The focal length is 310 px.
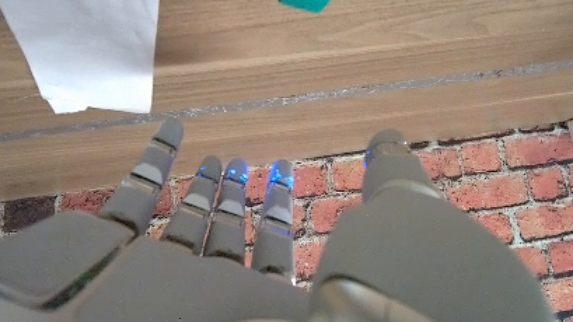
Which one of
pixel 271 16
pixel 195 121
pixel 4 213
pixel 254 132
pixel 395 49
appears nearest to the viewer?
pixel 271 16

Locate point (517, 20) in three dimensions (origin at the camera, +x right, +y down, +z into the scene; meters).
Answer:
(0.194, -0.109, 0.296)

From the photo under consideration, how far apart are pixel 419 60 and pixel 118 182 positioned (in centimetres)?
47.6

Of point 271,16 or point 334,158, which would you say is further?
point 334,158

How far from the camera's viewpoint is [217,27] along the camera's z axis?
0.215 meters

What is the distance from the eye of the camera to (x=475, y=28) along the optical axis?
0.294 m

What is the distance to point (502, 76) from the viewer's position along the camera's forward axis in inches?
16.26

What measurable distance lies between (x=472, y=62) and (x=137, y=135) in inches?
14.65

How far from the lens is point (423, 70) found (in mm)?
351

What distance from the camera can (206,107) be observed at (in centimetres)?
31.9

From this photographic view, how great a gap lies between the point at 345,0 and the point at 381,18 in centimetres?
4.3

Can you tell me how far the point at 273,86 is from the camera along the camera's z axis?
311 millimetres

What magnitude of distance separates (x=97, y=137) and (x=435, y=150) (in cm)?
61.6

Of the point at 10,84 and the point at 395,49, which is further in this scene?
the point at 395,49

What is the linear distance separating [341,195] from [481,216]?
0.292 m

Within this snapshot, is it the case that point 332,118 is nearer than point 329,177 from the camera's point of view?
Yes

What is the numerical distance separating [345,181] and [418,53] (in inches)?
13.11

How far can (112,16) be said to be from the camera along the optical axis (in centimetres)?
17.9

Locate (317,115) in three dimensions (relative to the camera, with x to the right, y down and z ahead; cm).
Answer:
(3.7, -5.2, 40.7)

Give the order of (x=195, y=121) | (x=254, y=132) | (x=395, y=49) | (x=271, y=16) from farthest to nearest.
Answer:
(x=254, y=132), (x=195, y=121), (x=395, y=49), (x=271, y=16)

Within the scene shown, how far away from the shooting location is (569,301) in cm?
66.6

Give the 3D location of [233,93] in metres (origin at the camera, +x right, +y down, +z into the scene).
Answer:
(-0.054, -0.061, 0.306)

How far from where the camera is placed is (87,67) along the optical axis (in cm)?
21.0
